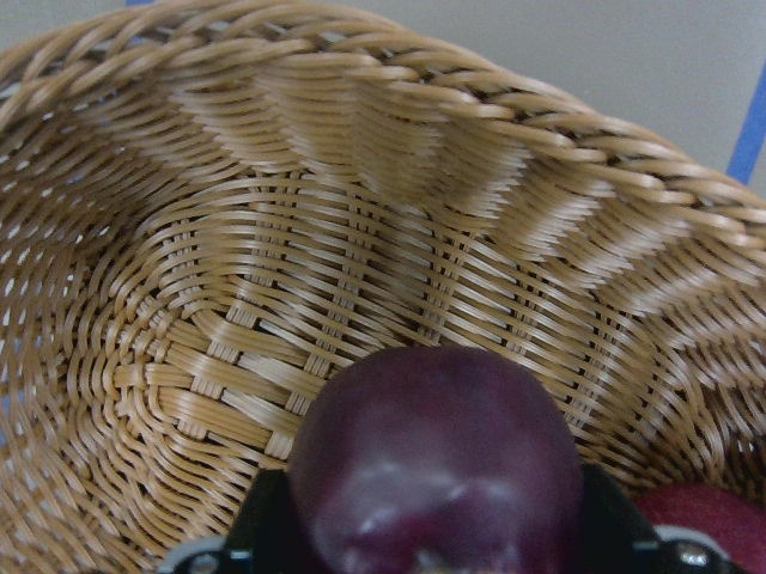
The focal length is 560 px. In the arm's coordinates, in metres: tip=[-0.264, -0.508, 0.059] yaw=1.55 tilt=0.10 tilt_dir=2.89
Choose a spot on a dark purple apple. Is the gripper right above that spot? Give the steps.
Dark purple apple: at (435, 460)
Spot straight below the gripper: (426, 487)
Offset right in the picture ≈ 0.000 m
Offset up in the picture ≈ 0.017 m
Picture right, in the arm's axes = (cos(yaw), sin(yaw)) = (cos(1.55), sin(1.55)) = (0.021, 1.000)
Picture up, in the arm's axes = (-sin(yaw), cos(yaw)) = (-1.000, 0.021)
Move = offset right * picture right + offset up * picture up = 0.000 * (0.021, 1.000) + 0.017 * (-1.000, 0.021) = (-0.017, 0.000) m
Target = tip + move = (-0.264, -0.508) + (-0.017, 0.000) = (-0.281, -0.508) m
Length of the move = sqrt((-0.017)^2 + 0.000^2) = 0.017 m
Lined up (within 0.02 m)? 0.017 < 0.02, so yes
